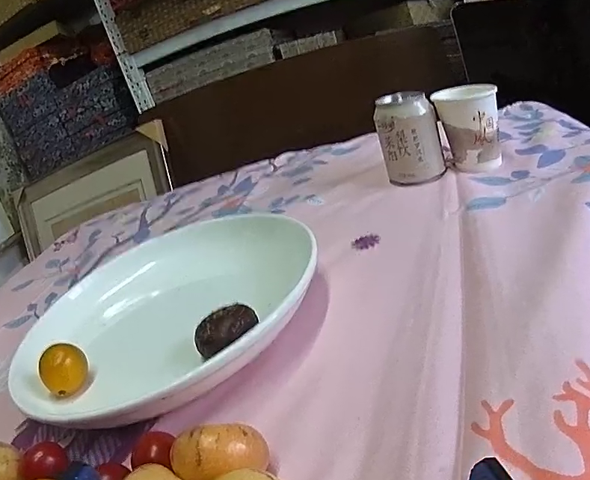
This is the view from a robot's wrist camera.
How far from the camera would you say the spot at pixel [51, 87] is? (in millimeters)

1421

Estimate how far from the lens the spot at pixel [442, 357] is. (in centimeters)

22.8

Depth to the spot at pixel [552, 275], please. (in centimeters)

24.6

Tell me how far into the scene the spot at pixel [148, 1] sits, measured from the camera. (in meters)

1.164

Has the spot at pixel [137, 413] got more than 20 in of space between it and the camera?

no

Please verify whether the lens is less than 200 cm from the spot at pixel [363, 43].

yes

